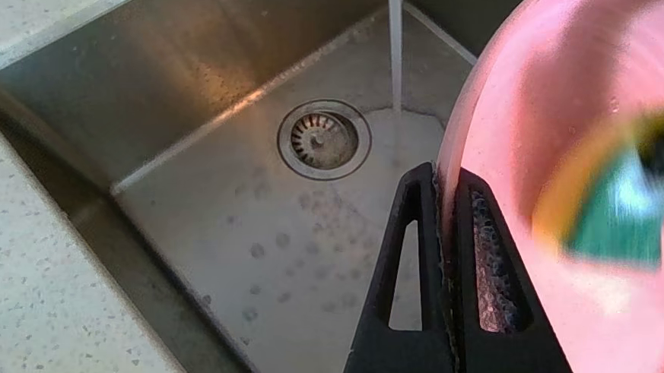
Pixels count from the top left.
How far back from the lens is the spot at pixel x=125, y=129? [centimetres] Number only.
54.3
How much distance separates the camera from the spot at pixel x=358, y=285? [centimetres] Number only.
53.8
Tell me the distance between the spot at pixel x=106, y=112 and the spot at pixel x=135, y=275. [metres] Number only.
0.181
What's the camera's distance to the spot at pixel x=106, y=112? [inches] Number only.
20.2
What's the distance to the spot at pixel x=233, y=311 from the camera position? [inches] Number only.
20.8
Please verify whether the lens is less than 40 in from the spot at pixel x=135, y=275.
Yep.
